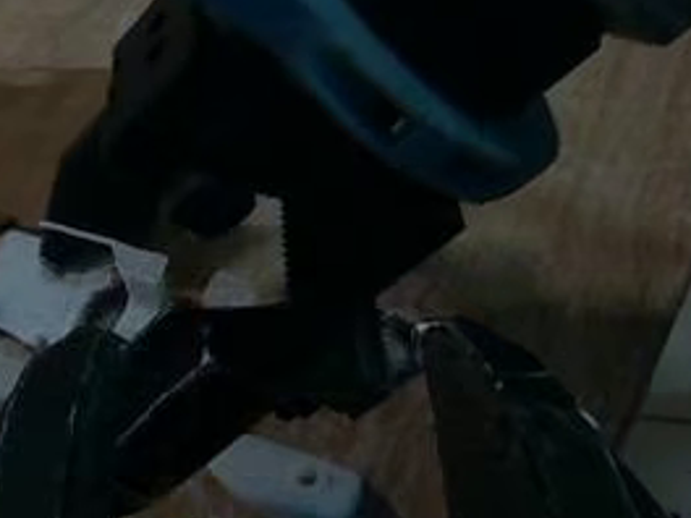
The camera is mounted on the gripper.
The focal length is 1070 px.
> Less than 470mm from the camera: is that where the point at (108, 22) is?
yes
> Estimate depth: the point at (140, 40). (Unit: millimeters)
182mm
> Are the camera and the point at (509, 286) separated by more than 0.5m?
no
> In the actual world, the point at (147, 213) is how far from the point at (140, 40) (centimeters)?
3.2cm
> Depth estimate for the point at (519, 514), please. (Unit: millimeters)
85mm
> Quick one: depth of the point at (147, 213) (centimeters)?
19.6cm
